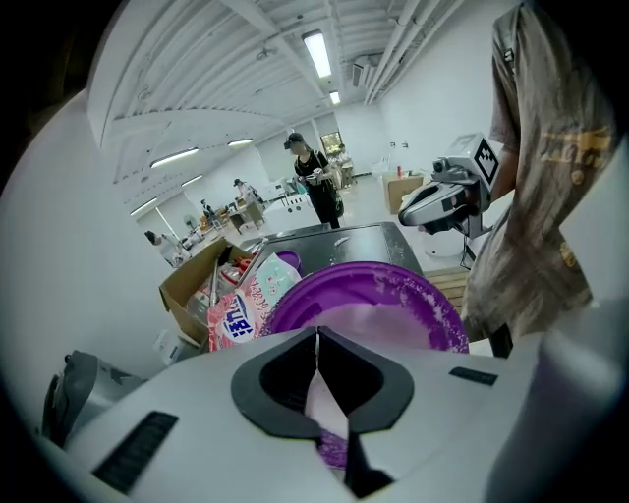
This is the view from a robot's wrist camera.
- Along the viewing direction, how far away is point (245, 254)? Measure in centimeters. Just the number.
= 93.2
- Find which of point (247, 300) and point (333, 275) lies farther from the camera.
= point (247, 300)
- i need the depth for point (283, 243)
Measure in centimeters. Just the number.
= 58.7
